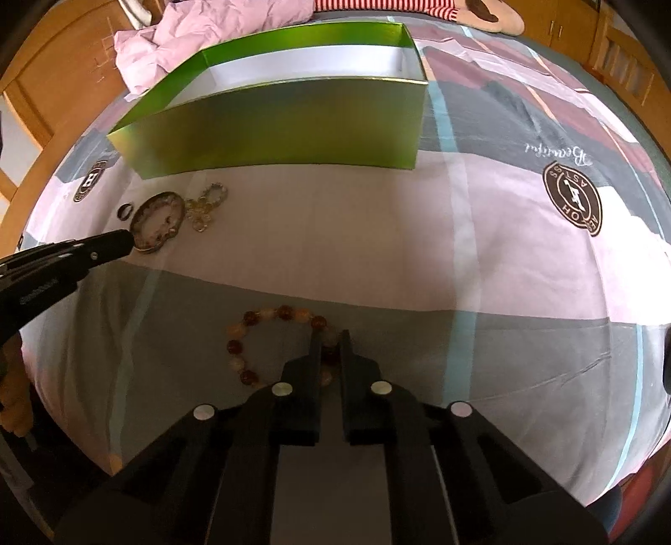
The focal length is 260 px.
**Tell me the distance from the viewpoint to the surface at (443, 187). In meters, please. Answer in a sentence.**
The surface at (443, 187) appears at a camera distance of 0.162 m.

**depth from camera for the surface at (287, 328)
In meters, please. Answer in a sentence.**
The z-distance from the camera to the surface at (287, 328) is 0.134 m.

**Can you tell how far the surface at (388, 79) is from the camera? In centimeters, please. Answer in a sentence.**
Looking through the camera, the surface at (388, 79) is about 10.9 cm away.

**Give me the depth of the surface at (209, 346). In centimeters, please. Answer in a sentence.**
In this image, the depth of the surface at (209, 346) is roughly 13.4 cm.

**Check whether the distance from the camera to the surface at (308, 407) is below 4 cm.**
no

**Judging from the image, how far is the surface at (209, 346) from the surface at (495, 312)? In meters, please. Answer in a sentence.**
Going straight from the surface at (209, 346) to the surface at (495, 312) covers 0.166 m.

